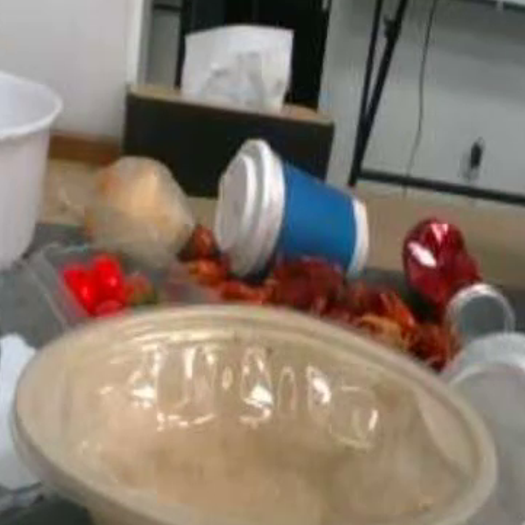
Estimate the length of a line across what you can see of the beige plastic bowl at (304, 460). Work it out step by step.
True span: about 18.6 cm
Endpoints: (25, 460), (495, 460)
Span in the image = 495 - 25 = 470 px
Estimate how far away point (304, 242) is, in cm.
55.8
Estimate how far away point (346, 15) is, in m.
2.70
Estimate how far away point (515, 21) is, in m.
2.82
